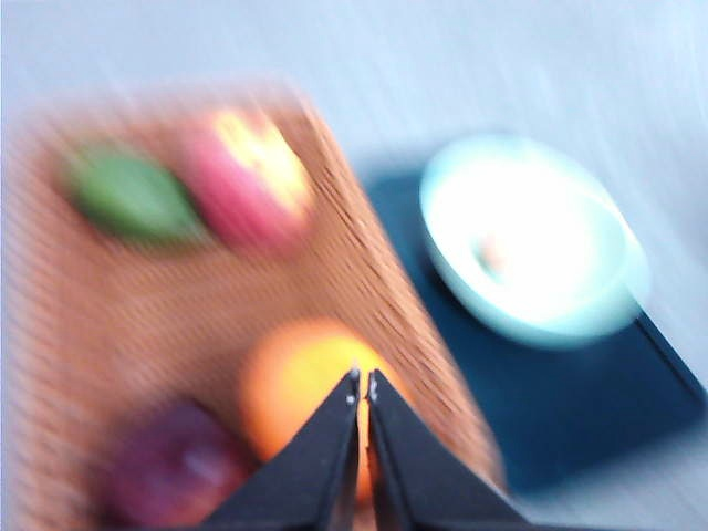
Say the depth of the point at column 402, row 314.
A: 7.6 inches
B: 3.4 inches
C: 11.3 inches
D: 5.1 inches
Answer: C: 11.3 inches
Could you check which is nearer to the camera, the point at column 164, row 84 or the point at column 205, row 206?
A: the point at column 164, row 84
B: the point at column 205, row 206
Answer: B: the point at column 205, row 206
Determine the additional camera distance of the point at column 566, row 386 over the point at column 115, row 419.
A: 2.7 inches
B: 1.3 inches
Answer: A: 2.7 inches
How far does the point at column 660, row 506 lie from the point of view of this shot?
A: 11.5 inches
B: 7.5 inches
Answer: A: 11.5 inches
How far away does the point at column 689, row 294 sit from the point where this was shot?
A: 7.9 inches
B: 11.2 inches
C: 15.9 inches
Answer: C: 15.9 inches
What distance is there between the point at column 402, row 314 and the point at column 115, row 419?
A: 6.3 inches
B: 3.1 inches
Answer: A: 6.3 inches
